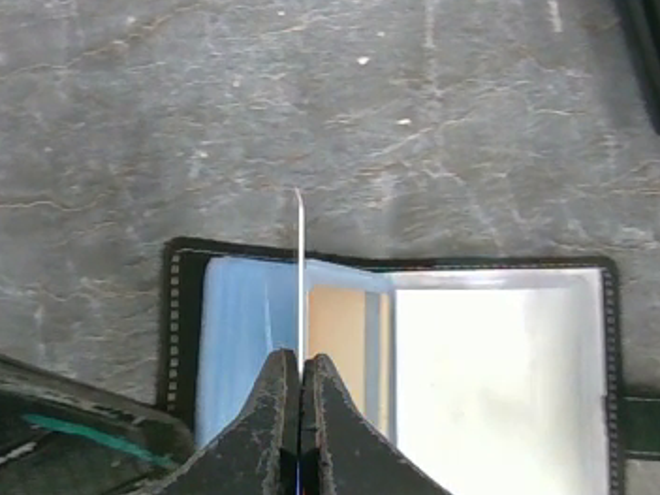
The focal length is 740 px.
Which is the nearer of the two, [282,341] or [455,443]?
[282,341]

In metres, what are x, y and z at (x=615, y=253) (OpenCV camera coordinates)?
(0.092, 0.002, 0.240)

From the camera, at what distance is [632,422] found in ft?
0.754

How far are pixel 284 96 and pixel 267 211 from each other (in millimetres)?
41

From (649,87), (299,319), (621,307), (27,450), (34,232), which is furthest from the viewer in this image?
(34,232)

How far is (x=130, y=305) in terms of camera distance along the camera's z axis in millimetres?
255

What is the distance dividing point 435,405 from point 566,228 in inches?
2.83

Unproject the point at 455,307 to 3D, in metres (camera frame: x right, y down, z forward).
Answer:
(0.041, 0.020, 0.239)

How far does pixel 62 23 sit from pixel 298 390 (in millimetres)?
204

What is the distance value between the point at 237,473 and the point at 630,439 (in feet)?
0.591

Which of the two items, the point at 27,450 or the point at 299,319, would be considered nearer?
the point at 27,450

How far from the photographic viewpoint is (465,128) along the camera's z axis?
0.822 feet

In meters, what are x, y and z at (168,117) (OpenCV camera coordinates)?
(-0.057, -0.046, 0.262)

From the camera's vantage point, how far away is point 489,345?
238mm

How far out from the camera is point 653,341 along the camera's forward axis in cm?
23.5

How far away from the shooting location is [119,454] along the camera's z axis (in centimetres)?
17.3

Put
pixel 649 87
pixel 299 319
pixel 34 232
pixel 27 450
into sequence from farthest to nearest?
pixel 34 232 > pixel 649 87 > pixel 299 319 > pixel 27 450

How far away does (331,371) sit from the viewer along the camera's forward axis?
0.137 meters

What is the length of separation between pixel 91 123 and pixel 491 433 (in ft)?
0.576

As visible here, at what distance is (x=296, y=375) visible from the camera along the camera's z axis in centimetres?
13.3

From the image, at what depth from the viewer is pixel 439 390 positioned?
0.774 ft

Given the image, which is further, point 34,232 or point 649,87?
point 34,232
